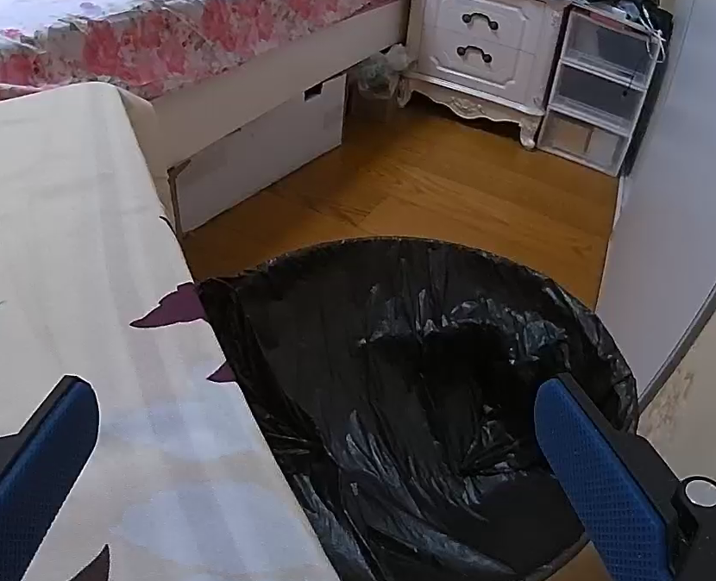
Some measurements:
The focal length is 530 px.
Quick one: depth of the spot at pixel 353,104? Around 1.729 m
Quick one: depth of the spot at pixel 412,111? Around 1.852 m
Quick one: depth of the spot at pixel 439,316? Around 0.385 m
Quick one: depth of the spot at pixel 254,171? Around 1.333 m
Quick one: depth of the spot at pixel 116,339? Around 0.211 m
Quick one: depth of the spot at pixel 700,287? Around 0.471 m
